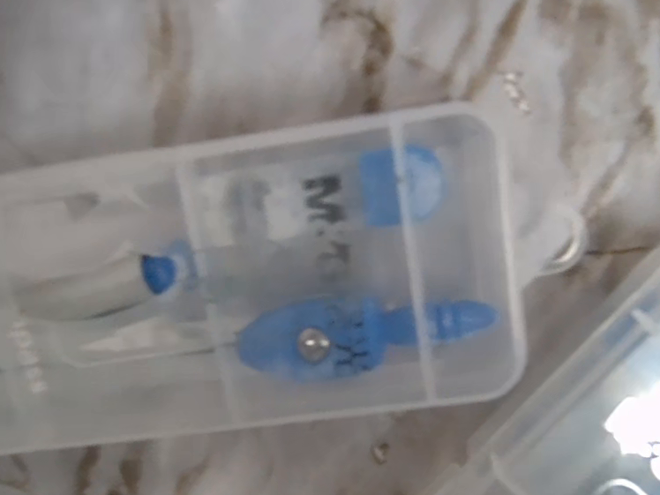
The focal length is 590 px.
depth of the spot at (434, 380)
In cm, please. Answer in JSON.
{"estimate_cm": 10.2}
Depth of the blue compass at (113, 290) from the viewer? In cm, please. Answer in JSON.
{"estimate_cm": 10.6}
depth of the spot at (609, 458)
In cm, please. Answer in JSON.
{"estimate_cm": 9.8}
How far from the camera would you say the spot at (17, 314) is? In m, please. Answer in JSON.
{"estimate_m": 0.110}
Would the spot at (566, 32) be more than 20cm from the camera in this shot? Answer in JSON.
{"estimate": false}
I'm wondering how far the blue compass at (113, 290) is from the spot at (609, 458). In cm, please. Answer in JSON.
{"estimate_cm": 9.0}
